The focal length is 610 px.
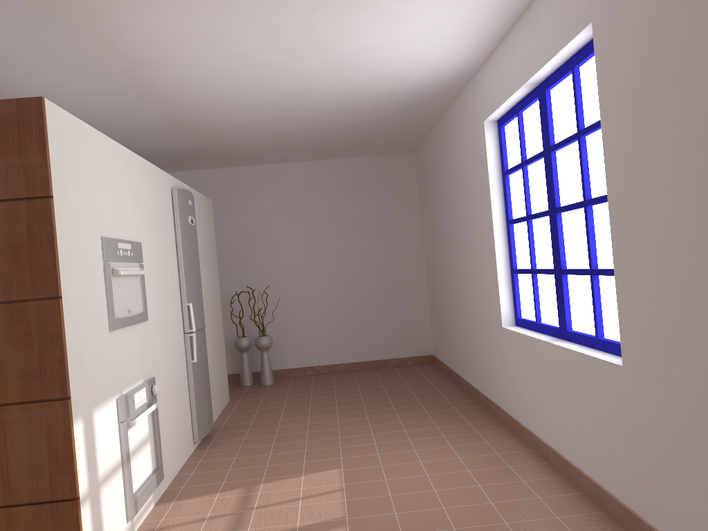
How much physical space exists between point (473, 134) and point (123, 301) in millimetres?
2756

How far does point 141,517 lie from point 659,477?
8.05 ft

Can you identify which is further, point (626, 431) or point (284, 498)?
point (284, 498)

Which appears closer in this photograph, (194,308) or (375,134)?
(194,308)

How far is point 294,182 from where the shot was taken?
7178 millimetres

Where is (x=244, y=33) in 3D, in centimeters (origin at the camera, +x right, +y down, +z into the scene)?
(-58, -123, 324)

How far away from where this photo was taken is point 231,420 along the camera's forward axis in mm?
5235

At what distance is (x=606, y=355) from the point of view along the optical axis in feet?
9.20

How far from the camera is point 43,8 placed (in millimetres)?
2758

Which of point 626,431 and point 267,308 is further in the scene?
point 267,308

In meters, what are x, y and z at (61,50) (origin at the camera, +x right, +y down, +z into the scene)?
(-1.55, -1.14, 3.25)

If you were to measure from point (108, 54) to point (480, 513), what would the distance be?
3.08 metres

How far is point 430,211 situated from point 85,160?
14.1 ft

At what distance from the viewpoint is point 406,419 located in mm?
4766

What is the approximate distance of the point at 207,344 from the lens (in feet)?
17.2

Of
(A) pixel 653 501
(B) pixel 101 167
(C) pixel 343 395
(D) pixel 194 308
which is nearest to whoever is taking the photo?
(A) pixel 653 501

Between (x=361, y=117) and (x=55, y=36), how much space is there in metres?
2.72

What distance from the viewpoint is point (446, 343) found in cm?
637

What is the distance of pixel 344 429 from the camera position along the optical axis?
182 inches

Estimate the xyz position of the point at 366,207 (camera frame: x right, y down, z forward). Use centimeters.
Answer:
(14, -69, 722)

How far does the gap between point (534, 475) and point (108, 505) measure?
7.09 ft

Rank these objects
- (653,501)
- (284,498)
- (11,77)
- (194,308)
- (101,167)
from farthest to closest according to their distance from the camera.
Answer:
(194,308), (11,77), (284,498), (101,167), (653,501)

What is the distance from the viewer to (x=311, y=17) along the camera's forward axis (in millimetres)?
3115
